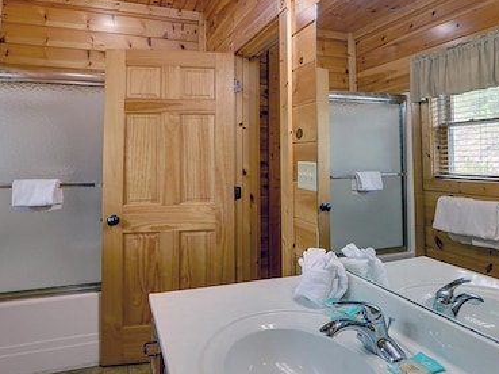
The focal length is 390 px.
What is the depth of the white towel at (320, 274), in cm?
123.4
